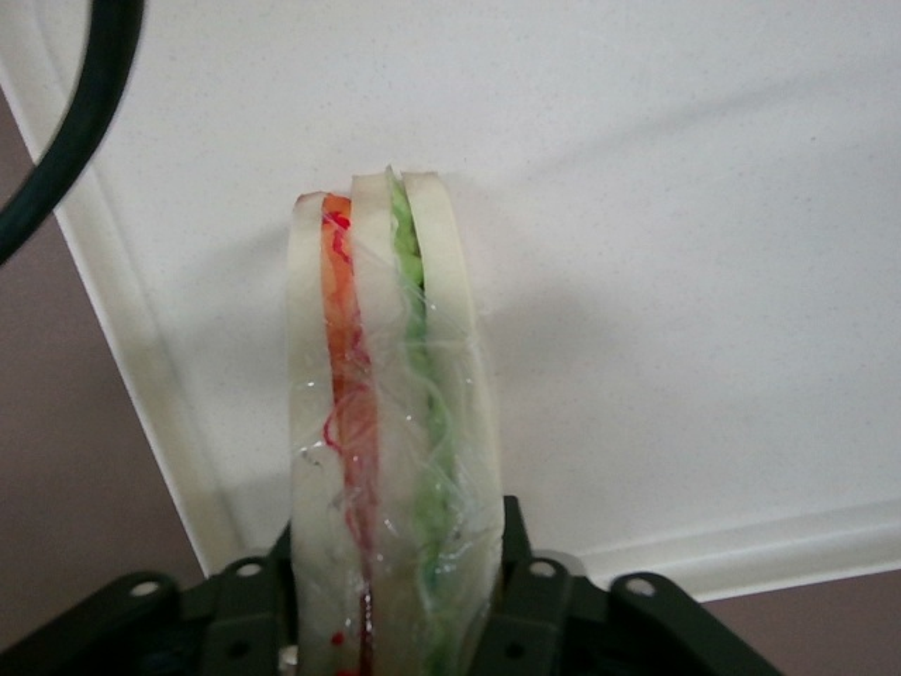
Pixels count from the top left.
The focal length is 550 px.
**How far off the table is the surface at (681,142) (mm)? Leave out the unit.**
0

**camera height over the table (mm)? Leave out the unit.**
181

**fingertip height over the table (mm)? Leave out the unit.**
36

